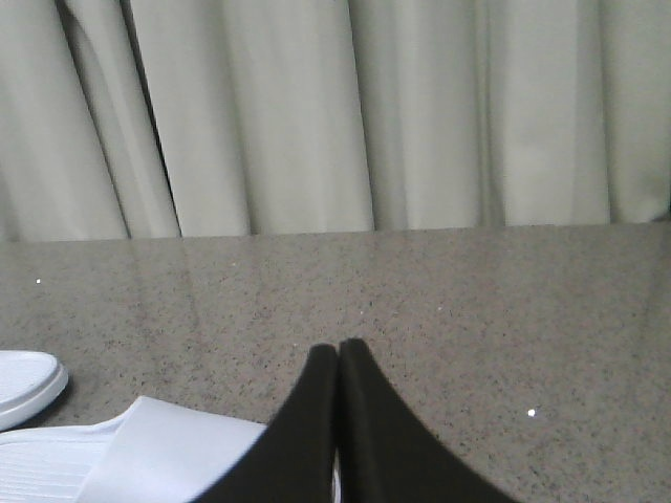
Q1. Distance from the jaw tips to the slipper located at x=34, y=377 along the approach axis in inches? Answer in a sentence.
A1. The fingertips would draw even with the slipper located at x=34, y=377 after a forward move of 9.1 inches.

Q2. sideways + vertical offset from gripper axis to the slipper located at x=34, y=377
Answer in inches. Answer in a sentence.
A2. To line the gripper up with the slipper located at x=34, y=377 in its own frame, it should move 8.9 inches left and 6.3 inches down.

